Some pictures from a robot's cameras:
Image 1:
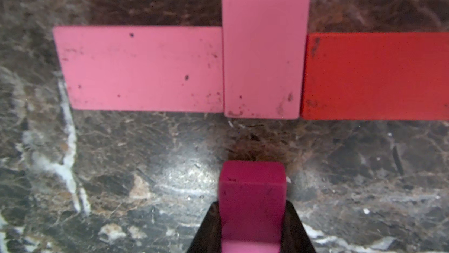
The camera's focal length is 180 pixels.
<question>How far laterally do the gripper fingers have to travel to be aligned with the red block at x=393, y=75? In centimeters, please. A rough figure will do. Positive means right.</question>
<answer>+5</answer>
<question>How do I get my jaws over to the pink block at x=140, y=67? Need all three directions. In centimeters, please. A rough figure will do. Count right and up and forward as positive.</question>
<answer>-4, +7, +0</answer>
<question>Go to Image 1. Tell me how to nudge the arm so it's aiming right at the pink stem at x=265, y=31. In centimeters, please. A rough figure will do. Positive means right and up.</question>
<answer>+1, +8</answer>
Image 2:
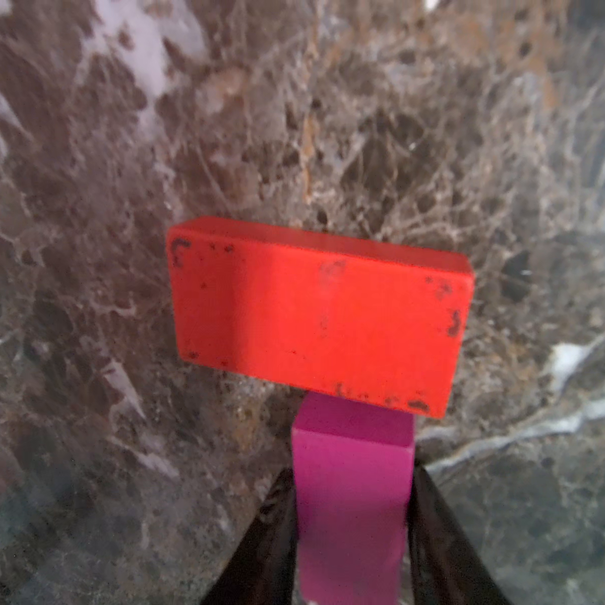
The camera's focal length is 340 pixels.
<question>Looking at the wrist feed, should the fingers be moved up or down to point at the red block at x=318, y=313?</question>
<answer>up</answer>
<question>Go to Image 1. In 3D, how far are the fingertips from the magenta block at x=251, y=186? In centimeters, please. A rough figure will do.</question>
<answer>3</answer>
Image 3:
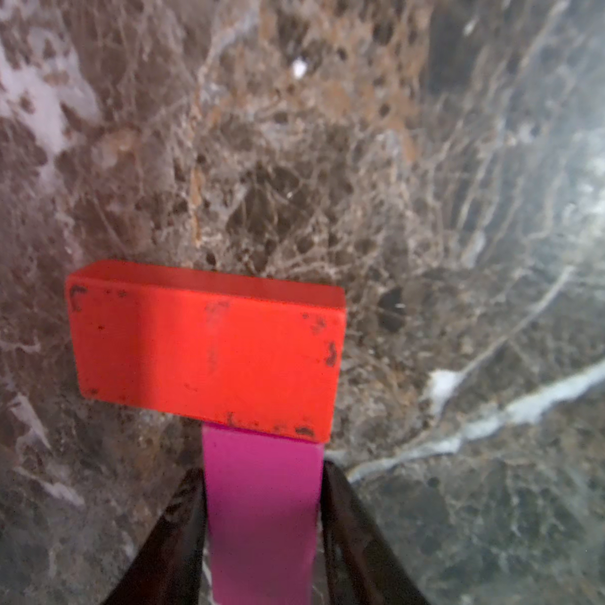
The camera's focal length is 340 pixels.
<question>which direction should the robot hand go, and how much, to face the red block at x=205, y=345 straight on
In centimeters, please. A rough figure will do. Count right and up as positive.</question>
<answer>-1, +5</answer>
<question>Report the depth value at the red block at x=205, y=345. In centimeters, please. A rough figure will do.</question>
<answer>7</answer>
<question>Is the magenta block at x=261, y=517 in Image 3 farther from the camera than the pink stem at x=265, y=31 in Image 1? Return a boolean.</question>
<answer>True</answer>
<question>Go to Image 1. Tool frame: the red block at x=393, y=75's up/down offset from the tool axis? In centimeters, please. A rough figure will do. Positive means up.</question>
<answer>+7</answer>
